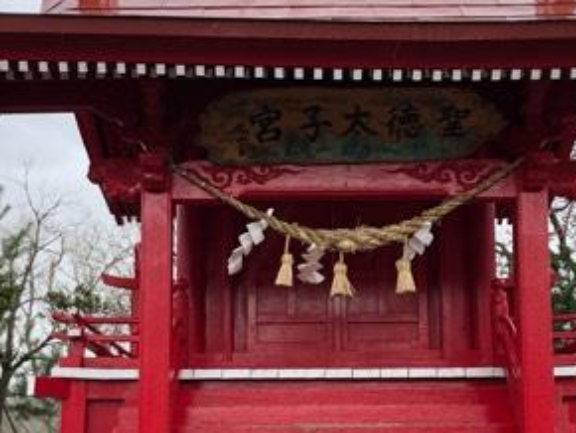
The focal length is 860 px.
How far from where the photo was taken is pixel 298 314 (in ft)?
24.6

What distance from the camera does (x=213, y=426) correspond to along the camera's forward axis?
20.8 feet

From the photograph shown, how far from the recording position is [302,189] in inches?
242

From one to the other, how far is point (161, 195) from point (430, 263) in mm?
2644

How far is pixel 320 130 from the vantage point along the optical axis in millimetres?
6298

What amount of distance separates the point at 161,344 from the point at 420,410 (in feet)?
6.69

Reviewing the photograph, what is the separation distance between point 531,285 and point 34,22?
3.58 meters

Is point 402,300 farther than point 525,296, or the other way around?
point 402,300

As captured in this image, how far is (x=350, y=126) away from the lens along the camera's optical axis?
6267mm

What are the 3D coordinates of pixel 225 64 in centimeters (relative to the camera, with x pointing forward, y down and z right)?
(554, -93, -39)

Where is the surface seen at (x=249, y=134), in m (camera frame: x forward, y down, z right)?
(6.27, -0.58, -0.27)

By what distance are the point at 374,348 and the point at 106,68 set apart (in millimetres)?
3321

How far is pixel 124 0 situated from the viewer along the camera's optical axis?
7059mm

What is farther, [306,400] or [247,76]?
[306,400]

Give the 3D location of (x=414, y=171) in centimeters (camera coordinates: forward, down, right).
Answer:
(619, -31, 90)

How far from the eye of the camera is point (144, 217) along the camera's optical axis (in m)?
6.06

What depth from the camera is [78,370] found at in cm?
675

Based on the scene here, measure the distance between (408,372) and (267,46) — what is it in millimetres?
2796

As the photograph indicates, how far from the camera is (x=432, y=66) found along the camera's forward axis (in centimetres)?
554

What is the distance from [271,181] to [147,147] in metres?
0.88
